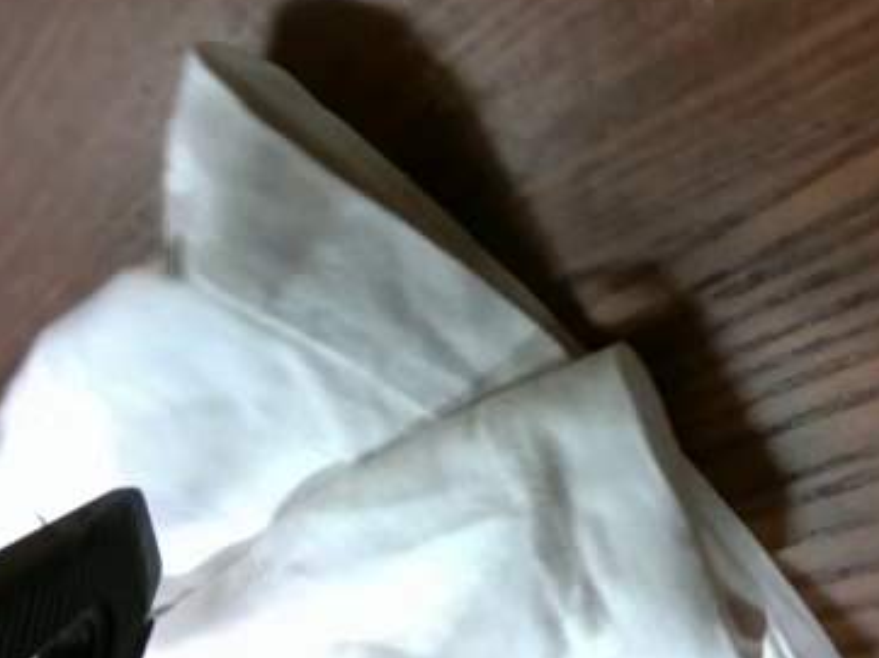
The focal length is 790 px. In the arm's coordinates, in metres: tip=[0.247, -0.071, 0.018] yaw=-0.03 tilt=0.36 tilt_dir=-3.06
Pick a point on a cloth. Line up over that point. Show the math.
Cloth: at (438, 511)
Spot straight below the gripper: (598, 433)
Error right in the picture ≈ -0.024 m
Error up in the picture ≈ -0.021 m
Picture right, in the arm's axes = (cos(yaw), sin(yaw)) = (cos(-0.03), sin(-0.03)) = (1.000, -0.030)
Picture up, in the arm's axes = (-sin(yaw), cos(yaw)) = (0.030, 1.000)
Move = error right * picture right + error up * picture up = -0.024 * (1.000, -0.030) + (-0.021) * (0.030, 1.000) = (-0.025, -0.020) m
Goal = tip + move = (0.247, -0.071) + (-0.025, -0.020) = (0.222, -0.091) m
Length of the move = sqrt((-0.025)^2 + (-0.020)^2) = 0.032 m
Lined up already (within 0.02 m)? 0.032 >= 0.02, so no
